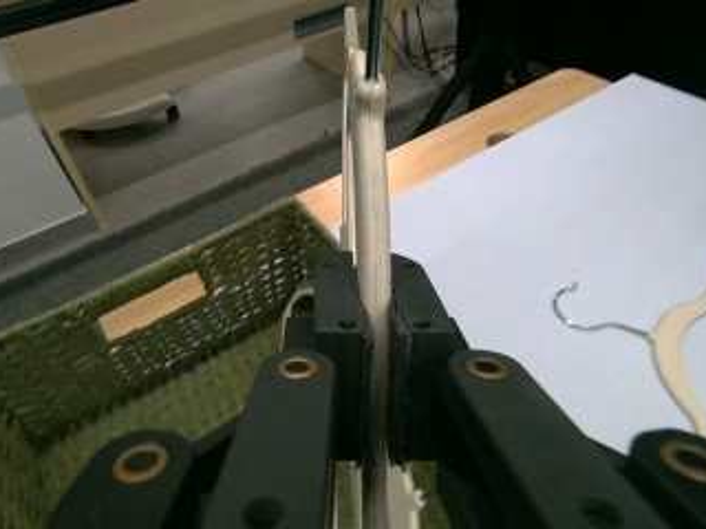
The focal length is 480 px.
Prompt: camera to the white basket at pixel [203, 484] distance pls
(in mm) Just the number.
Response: Not visible

